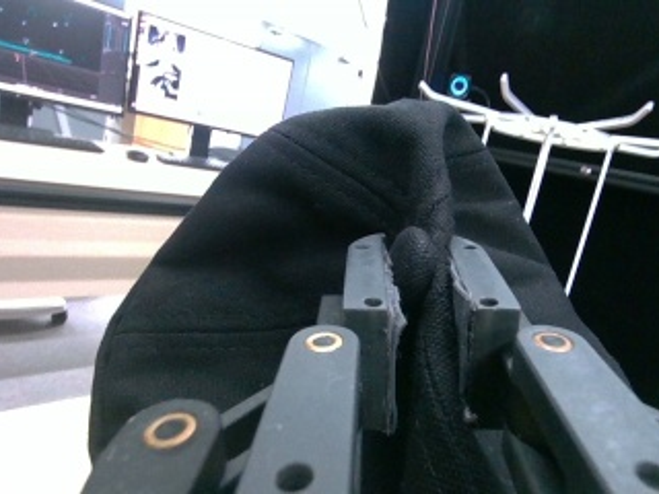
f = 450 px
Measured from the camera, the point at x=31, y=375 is 152.8 centimeters away.
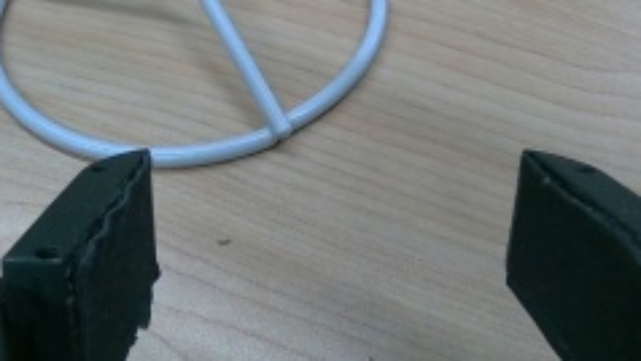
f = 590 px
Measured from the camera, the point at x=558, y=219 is 8.9 centimeters away.
